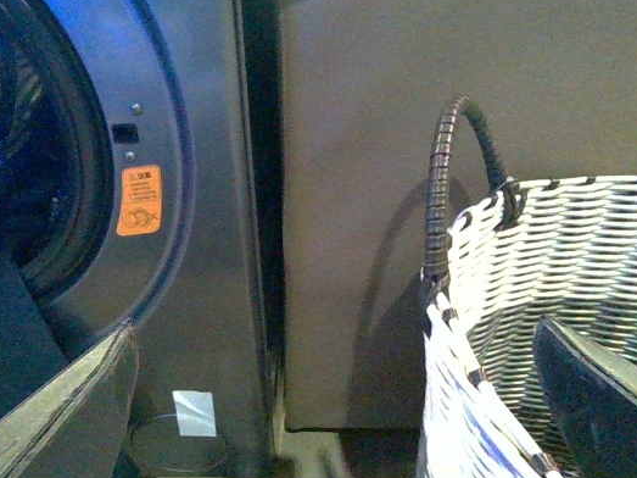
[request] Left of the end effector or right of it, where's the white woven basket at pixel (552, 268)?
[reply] To bring the tool in line with the white woven basket at pixel (552, 268), nudge it right.
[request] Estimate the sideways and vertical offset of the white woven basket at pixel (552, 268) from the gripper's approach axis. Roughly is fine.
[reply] In gripper coordinates, pointing the fingers straight at the white woven basket at pixel (552, 268) calls for a shift of 22cm to the right and 17cm down.
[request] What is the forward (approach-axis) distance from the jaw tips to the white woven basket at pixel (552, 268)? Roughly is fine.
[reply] Along where the gripper points, the separation between its tips and the white woven basket at pixel (552, 268) is 27cm.
